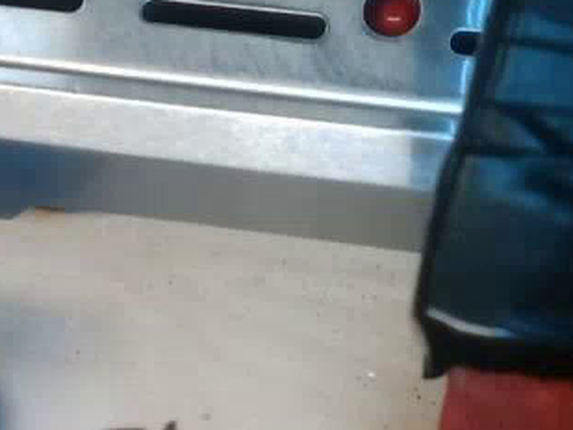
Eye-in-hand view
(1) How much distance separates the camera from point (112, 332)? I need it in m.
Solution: 0.272 meters
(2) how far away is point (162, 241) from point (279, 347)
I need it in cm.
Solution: 3.9 centimeters
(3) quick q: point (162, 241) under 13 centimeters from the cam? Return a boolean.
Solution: False
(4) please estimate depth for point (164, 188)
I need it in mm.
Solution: 235 millimeters
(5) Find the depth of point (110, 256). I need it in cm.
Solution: 27.7 centimeters
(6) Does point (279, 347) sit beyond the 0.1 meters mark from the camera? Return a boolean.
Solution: True
